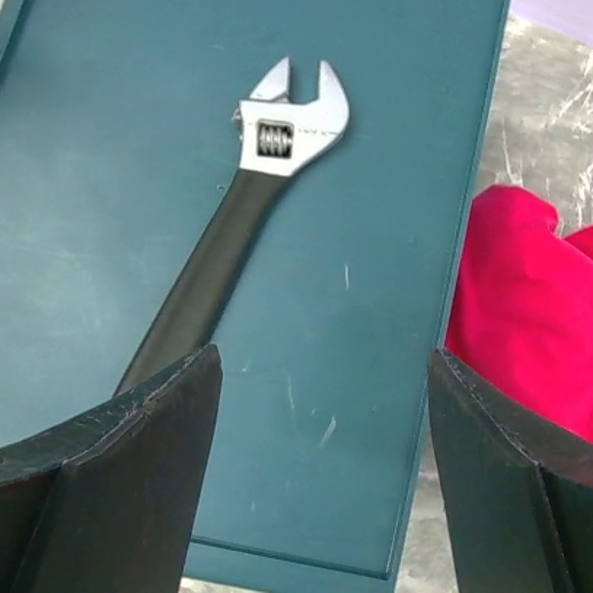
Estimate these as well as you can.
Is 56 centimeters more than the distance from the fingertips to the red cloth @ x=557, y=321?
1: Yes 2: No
1

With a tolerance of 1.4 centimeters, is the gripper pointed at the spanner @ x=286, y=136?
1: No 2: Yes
1

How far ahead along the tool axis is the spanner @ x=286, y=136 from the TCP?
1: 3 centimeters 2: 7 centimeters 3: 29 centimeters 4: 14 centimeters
4

